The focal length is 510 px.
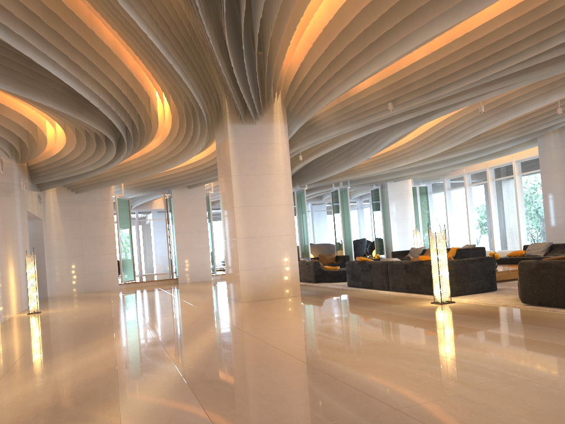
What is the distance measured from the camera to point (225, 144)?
10398 mm

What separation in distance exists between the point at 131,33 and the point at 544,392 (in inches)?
234

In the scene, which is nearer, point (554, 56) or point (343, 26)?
point (343, 26)

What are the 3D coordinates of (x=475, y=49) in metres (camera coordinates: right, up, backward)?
(2.94, 2.47, -7.81)

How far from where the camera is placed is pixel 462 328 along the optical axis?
5.20 meters

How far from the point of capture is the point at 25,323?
9424 millimetres

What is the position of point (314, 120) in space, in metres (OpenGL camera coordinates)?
(0.75, 2.10, -11.85)

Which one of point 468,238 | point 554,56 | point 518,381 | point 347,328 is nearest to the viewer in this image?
point 518,381

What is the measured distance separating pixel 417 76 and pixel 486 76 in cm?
121

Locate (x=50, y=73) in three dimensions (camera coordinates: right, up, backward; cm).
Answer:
(-352, 209, -796)

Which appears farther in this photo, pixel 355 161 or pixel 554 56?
pixel 355 161

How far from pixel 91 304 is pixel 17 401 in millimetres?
9085

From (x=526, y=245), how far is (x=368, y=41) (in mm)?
8296

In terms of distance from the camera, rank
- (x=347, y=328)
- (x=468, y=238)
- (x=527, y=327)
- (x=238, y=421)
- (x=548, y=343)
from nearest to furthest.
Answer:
(x=238, y=421)
(x=548, y=343)
(x=527, y=327)
(x=347, y=328)
(x=468, y=238)

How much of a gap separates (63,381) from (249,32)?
695cm

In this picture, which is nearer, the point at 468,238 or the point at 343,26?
the point at 343,26

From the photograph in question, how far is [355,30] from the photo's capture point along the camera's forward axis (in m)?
6.99

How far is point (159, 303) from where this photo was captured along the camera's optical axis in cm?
1121

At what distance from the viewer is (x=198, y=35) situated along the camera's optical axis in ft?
23.0

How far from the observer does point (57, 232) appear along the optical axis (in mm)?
18094

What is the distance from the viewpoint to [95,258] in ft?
60.4

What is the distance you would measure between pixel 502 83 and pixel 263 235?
5195 millimetres

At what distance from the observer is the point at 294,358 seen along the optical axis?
176 inches
